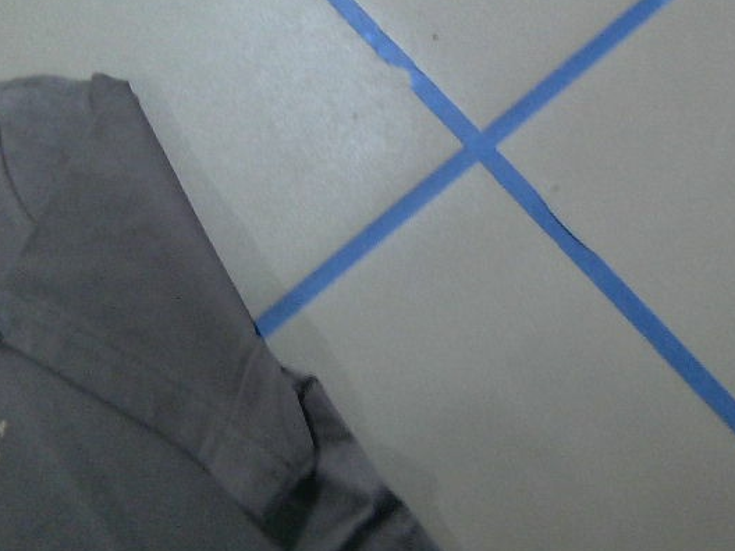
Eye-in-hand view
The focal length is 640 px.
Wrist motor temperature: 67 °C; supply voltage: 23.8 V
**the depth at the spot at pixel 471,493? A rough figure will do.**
258 mm.

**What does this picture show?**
A dark grey piece of clothing lies on a pale surface marked with crossing strips of blue tape.

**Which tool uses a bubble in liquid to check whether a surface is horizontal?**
A spirit level

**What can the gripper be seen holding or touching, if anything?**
Nothing can be seen in its grasp, and no gripper fingers are in view.

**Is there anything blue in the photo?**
Yes, there is.

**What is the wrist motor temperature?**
The wrist motor temperature is 67 °C.

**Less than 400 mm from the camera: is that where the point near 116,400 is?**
Yes.

